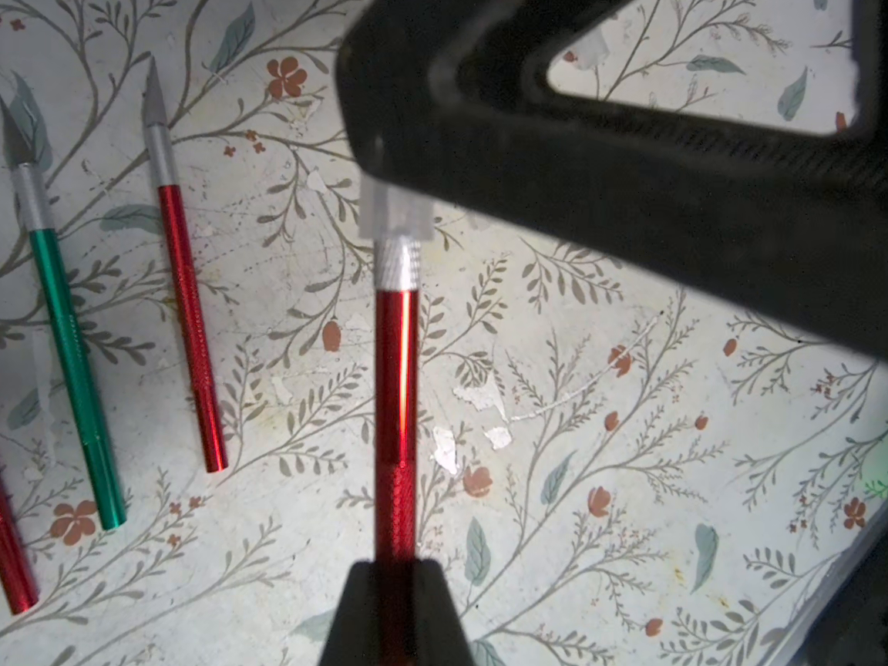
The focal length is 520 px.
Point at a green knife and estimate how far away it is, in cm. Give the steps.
Pixel: (18, 149)
Edge pixels: (8, 109), (117, 527)
Span in the image = sqrt((117 - 8)^2 + (527 - 109)^2) = 432 px
Real span: about 13.5 cm
Distance = focal length * real span / span in the image = 520 * 13.5 / 432 = 16.2 cm
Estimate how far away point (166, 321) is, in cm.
18.2
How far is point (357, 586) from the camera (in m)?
0.085
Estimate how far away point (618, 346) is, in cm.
22.7
